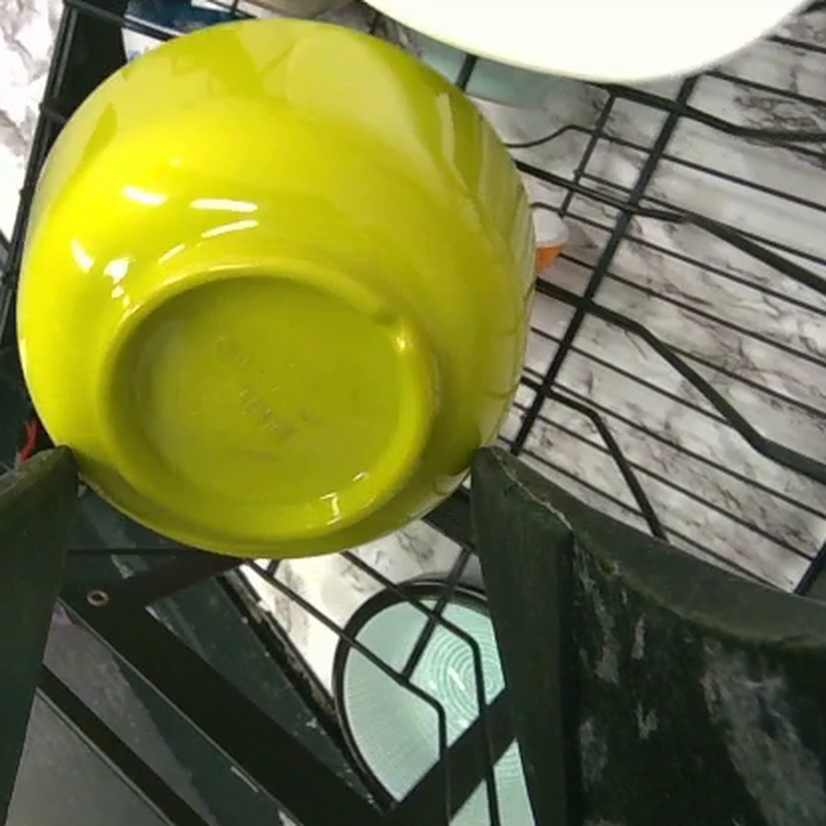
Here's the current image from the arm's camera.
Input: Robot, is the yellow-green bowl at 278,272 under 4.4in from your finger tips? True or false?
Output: True.
